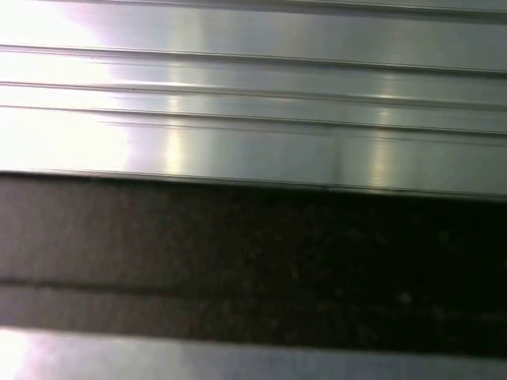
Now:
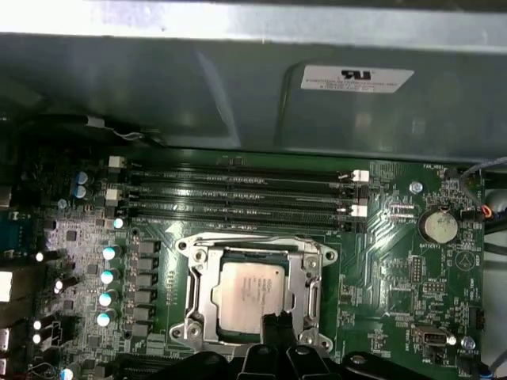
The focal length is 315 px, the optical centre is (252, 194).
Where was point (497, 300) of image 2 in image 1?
out of view
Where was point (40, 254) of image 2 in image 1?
out of view
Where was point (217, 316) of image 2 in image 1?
out of view
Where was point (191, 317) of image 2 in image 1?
out of view
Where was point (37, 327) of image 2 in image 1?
out of view
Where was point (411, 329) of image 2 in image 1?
out of view
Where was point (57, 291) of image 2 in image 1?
out of view
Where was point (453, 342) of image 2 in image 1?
out of view
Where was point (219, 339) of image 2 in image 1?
out of view
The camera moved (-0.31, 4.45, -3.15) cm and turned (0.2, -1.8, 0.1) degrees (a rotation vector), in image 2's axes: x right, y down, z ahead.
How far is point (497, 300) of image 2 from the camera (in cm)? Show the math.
Match in image 1: out of view, so can't triangulate
Depth by eye ≈ 20.7 cm
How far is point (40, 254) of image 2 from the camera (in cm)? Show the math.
Match in image 1: out of view, so can't triangulate
Depth by eye ≈ 19.3 cm
